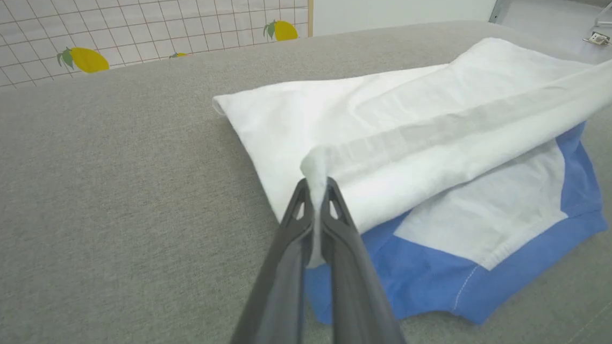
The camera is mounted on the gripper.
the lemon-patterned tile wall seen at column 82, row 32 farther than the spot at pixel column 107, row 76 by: 381 mm.
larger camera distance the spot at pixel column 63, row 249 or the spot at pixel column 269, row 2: The spot at pixel column 269, row 2.
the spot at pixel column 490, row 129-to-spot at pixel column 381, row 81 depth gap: 56 mm.
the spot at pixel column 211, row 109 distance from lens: 267 mm.
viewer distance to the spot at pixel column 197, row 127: 245 mm.
